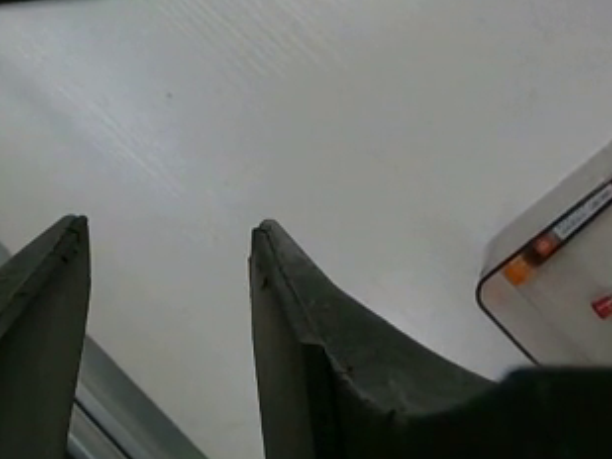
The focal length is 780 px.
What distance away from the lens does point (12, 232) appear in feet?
1.404

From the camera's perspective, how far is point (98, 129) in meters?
0.399

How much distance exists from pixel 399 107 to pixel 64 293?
0.846ft

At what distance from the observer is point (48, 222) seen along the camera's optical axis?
1.379 feet

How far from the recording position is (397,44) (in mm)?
351

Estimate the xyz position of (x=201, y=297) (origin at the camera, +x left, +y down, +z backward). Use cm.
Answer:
(5.5, 3.5, -40.6)

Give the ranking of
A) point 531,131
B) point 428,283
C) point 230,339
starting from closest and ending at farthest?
1. point 531,131
2. point 428,283
3. point 230,339

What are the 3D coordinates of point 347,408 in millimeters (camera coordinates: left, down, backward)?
(-3, 14, -66)

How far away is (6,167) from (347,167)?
19.3 centimetres

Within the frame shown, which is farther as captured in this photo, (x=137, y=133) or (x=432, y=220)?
(x=137, y=133)

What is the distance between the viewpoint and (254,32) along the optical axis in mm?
365

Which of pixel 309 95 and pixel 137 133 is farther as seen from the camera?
pixel 137 133

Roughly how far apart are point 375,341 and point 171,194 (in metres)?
0.317

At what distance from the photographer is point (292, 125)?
37.2 cm

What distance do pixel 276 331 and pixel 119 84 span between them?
0.315 metres

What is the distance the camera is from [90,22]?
0.385m

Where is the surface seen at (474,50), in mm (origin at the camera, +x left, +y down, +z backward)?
(-73, -78, -344)

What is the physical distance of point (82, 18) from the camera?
38.6 centimetres

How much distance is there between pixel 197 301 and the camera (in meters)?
0.407

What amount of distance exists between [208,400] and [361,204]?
136 mm

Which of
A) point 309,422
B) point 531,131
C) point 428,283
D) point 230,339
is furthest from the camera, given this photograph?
point 230,339

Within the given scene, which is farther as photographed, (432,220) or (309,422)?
(432,220)
